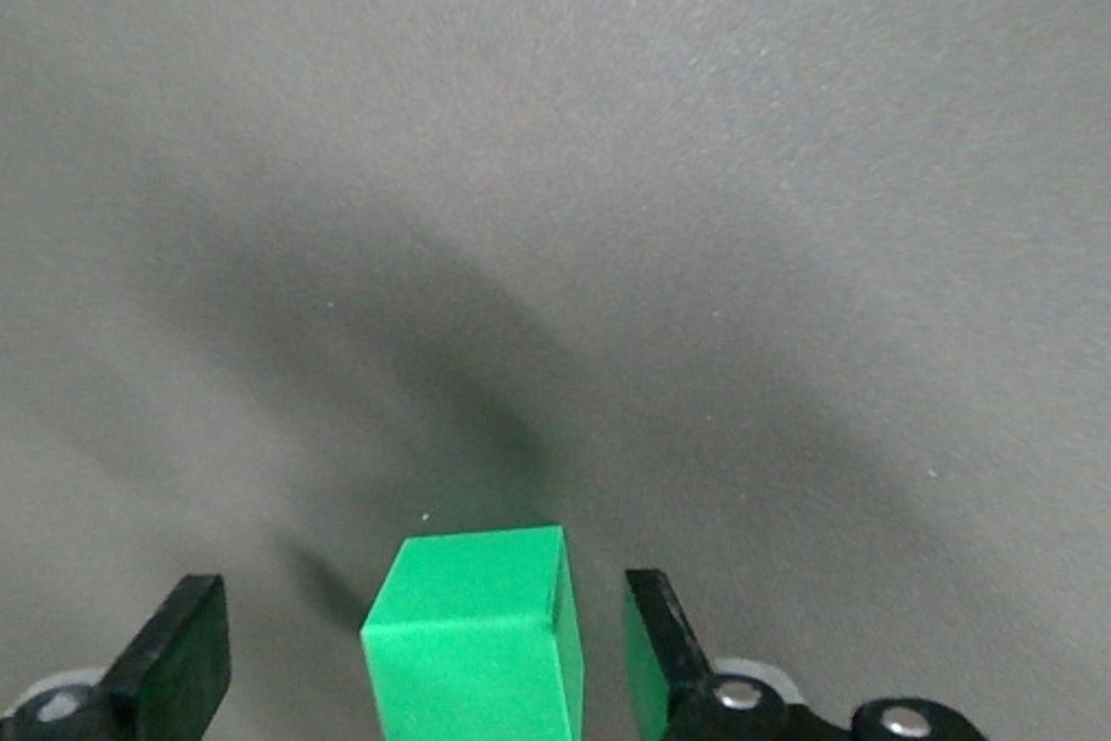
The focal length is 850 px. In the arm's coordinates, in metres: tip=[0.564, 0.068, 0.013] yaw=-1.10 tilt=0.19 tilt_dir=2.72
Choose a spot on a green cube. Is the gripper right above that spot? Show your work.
Green cube: at (470, 639)
Going straight down, the gripper lands at: (426, 642)
Offset right in the picture ~ 0.012 m
Offset up in the picture ~ 0.013 m
Picture right, in the arm's axes = (cos(yaw), sin(yaw)) = (cos(-1.10), sin(-1.10)) = (0.454, -0.891)
Picture up, in the arm's axes = (-sin(yaw), cos(yaw)) = (0.891, 0.454)
Move = offset right * picture right + offset up * picture up = 0.012 * (0.454, -0.891) + 0.013 * (0.891, 0.454) = (0.017, -0.005) m
New position = tip + move = (0.564, 0.068) + (0.017, -0.005) = (0.581, 0.063) m
Distance to move = sqrt(0.017**2 + (-0.005)**2) = 0.018 m
Lined up (within 0.02 m)? 0.018 < 0.02, so yes
